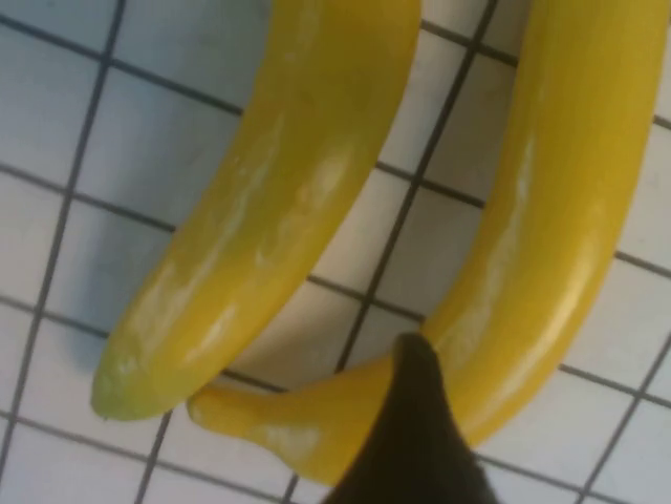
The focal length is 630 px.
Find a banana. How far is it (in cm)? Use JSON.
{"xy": [331, 78], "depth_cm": 14.7}
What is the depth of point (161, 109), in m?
0.193
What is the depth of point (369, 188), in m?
0.201
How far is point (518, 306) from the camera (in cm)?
15.8
